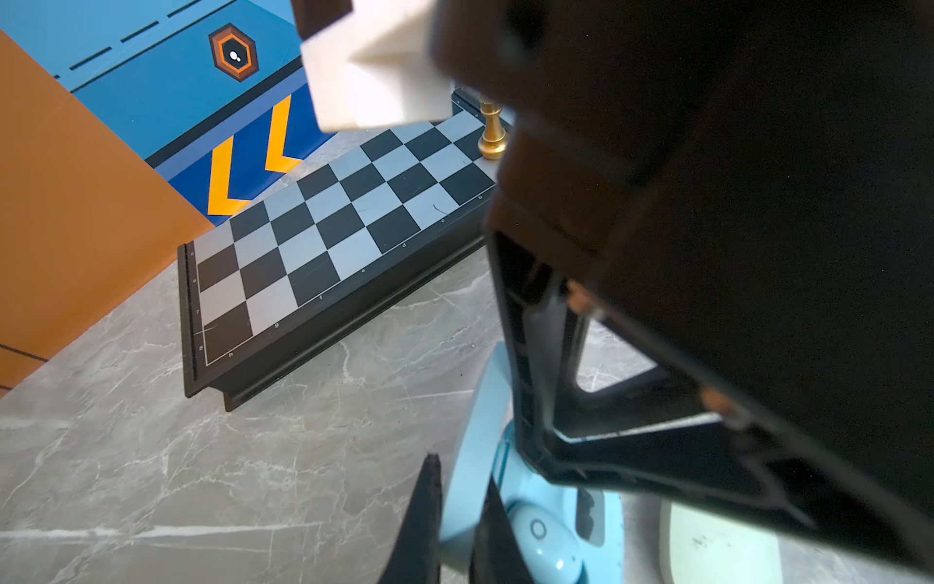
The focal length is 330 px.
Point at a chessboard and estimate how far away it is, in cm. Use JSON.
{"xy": [319, 256], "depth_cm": 26.6}
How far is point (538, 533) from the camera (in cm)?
8.6
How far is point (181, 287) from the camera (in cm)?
27.8
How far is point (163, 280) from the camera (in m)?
0.35
